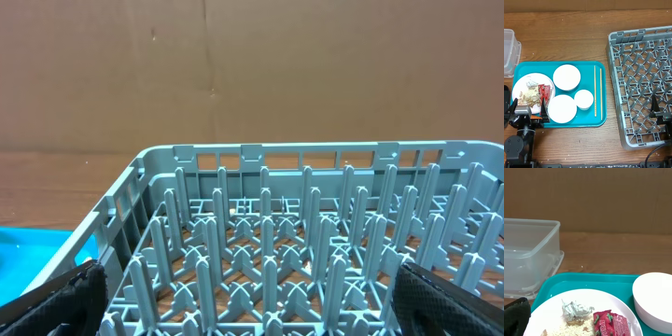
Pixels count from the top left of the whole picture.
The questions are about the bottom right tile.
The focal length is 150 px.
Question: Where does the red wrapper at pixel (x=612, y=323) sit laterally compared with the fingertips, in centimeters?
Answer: 1.4 right

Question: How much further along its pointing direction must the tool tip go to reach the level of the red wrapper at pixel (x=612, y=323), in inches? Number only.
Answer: 3.3

